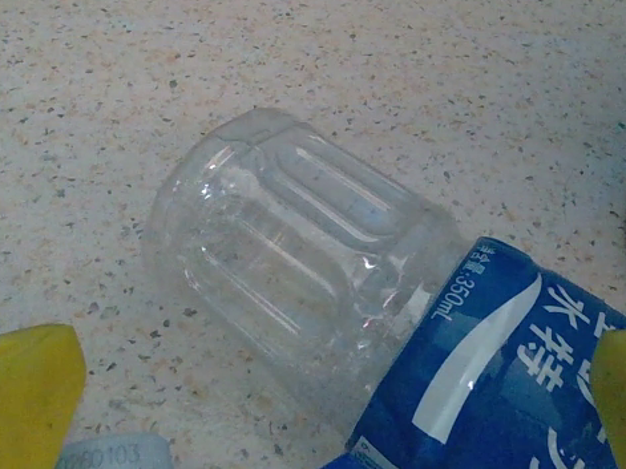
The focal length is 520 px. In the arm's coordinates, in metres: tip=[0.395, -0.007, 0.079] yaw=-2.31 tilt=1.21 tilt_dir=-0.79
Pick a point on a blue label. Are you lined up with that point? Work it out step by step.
Blue label: at (488, 366)
Where the gripper would land, going straight down: (306, 450)
Offset right in the image ≈ 0.031 m
Offset up in the image ≈ 0.003 m
Image right, in the arm's axes = (cos(yaw), sin(yaw)) = (cos(-2.31), sin(-2.31)) = (-0.674, -0.739)
Image up, in the arm's axes = (-sin(yaw), cos(yaw)) = (0.739, -0.674)
Move = offset right × image right + offset up × image up = 0.031 × (-0.674, -0.739) + 0.003 × (0.739, -0.674) = (-0.019, -0.025) m
Target = tip + move = (0.395, -0.007) + (-0.019, -0.025) = (0.376, -0.032) m
Distance to move = √((-0.019)² + (-0.025)²) = 0.031 m
Lined up (within 0.02 m)? 0.031 ≥ 0.02, so no
